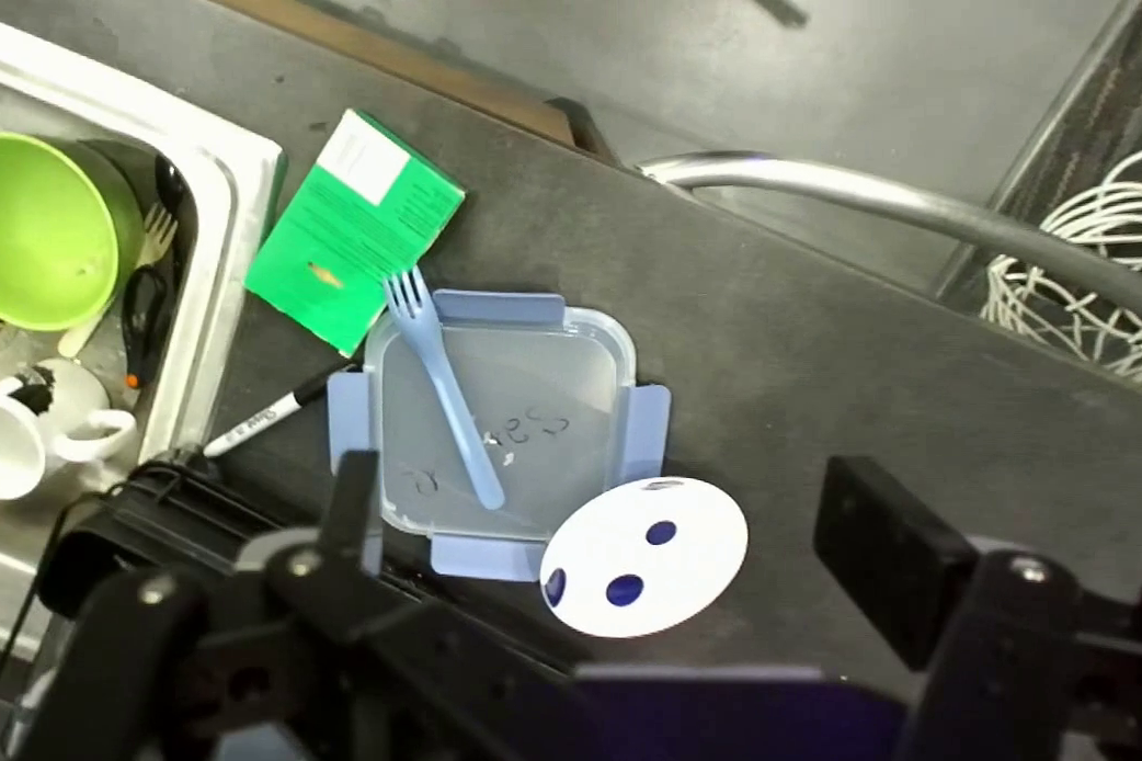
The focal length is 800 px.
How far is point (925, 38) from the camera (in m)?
1.14
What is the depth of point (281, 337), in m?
0.51
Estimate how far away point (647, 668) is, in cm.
58.3
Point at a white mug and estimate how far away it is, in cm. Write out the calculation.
Location: (7, 442)
Endpoints: (11, 378), (53, 470)
Span in the image = sqrt((53 - 11)**2 + (470 - 378)**2) = 101 px
True span ~ 7.7 cm
Distance = focal length * true span / span in the image = 800 * 7.7 / 101 = 61.0 cm
